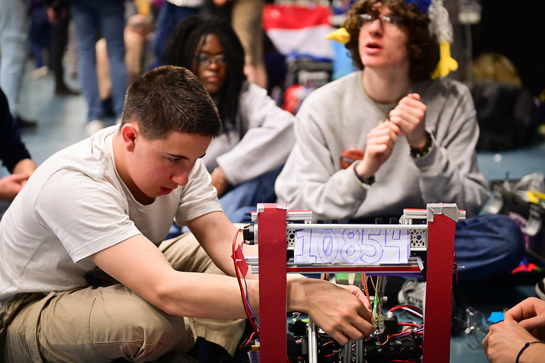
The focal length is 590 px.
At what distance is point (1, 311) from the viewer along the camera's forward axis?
1.64 m

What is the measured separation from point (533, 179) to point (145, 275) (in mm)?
2237

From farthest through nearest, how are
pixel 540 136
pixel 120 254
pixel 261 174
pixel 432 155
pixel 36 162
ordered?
pixel 540 136
pixel 36 162
pixel 261 174
pixel 432 155
pixel 120 254

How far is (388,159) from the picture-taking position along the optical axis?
2318mm

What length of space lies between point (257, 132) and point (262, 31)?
2.18 meters

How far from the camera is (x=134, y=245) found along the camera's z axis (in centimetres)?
140

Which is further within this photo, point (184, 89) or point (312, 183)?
point (312, 183)

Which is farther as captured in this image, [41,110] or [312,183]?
[41,110]

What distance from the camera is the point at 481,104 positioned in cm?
453

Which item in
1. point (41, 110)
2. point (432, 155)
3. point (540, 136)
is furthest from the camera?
point (41, 110)

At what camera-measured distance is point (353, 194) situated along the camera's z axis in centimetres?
212

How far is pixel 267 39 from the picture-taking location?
5469 mm

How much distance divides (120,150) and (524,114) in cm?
377

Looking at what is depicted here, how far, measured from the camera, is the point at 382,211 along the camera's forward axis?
2.30m

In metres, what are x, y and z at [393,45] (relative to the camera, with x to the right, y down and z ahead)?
(0.47, -0.52, 2.26)

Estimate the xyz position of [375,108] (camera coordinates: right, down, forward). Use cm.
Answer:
(41, -29, 233)

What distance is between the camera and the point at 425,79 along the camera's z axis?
238 centimetres

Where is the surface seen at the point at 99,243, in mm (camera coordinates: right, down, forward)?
(-415, 148, 1403)

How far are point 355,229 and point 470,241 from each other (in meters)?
1.20

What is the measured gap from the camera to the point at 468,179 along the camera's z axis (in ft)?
7.36

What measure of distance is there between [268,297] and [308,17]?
5.67m

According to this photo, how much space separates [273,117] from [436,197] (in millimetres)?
942

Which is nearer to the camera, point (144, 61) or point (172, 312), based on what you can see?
point (172, 312)
